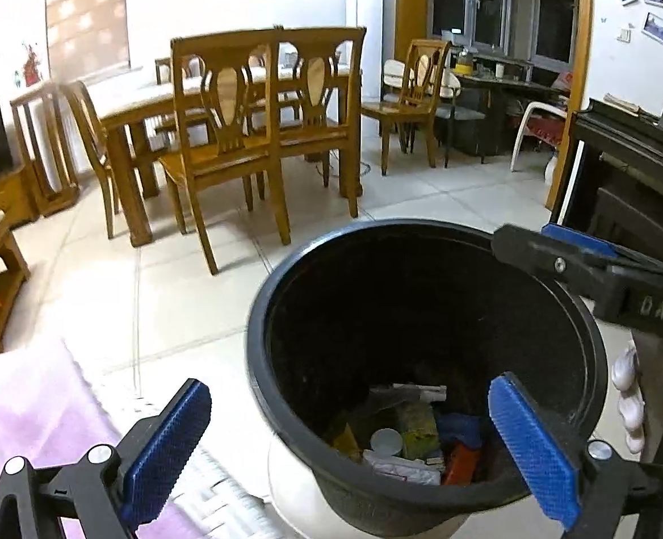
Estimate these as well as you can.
1. At what distance from the camera does the spot at pixel x=571, y=372 appear, in millimeters? Just the number.
229
2. At what distance from the camera does the spot at pixel x=268, y=91 appear, in millimeters? Just the number.
1287
3. At what distance from the camera does the spot at pixel x=87, y=167 appear, in millimeters? Just the number.
2589
4. At what distance from the camera does the spot at pixel x=326, y=466 appear, in millimeters? Just the number.
149
5. At what distance from the camera does the spot at pixel x=208, y=532 appear, in millimeters? Just the number.
119
6. At what distance from the camera does the spot at pixel x=317, y=207 appear, in millimeters? Just the number.
2020
